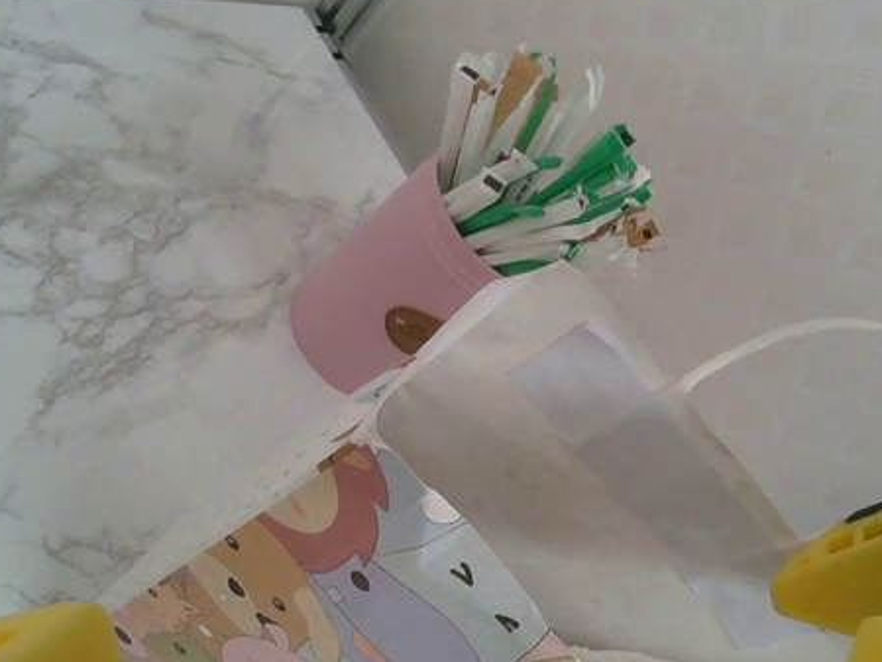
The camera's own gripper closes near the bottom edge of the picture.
Determine the axial distance between the fingertips and the pink cup. Use a full sentence.
The gripper's remaining advance to be level with the pink cup is 35.6cm.
teleop check: sideways distance from claw to the pink cup? Use a full sentence.
Measured left/right from the fingertips, the pink cup sits 4.7cm to the left.
